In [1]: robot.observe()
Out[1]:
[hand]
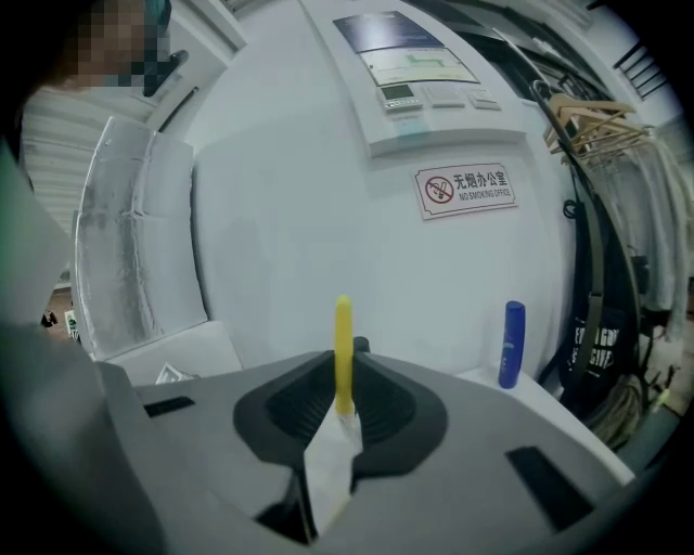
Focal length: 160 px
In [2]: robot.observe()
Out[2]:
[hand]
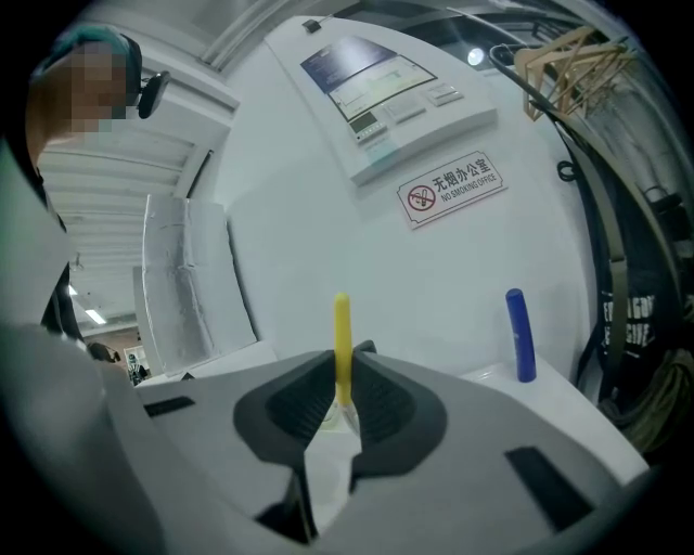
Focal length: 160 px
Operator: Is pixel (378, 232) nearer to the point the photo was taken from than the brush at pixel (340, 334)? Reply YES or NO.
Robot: NO
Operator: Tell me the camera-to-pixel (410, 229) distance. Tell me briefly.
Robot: Depth: 36.6 cm.
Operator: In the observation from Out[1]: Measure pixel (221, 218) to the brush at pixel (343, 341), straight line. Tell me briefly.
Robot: That's roughly 53.9 cm.
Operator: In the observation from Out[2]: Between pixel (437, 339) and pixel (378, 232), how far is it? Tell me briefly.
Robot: It comes to 29.8 cm.
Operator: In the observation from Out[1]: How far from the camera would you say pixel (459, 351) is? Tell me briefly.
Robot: 32.0 cm or so.
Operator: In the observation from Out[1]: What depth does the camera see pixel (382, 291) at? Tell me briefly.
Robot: 34.7 cm or so.
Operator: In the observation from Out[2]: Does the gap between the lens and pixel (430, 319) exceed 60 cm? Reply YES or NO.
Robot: NO
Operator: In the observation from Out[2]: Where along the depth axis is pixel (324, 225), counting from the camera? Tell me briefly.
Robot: It's roughly 46.1 cm from the lens.
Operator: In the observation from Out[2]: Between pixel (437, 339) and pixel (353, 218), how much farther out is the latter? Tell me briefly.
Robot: Something like 8.3 cm.
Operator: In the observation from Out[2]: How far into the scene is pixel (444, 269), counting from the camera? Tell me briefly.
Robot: About 33.7 cm.
